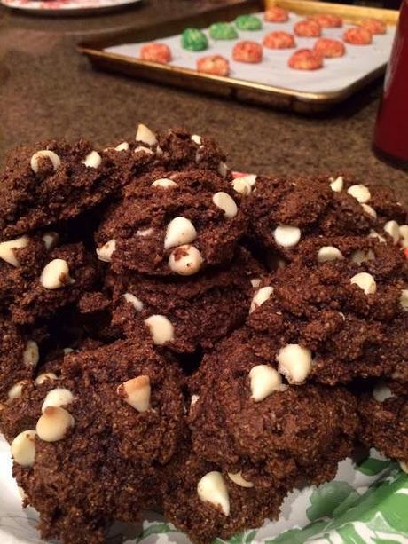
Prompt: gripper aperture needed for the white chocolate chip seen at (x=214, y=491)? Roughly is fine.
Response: roughly 1 centimeter

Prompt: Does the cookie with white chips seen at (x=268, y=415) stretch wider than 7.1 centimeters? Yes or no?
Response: no

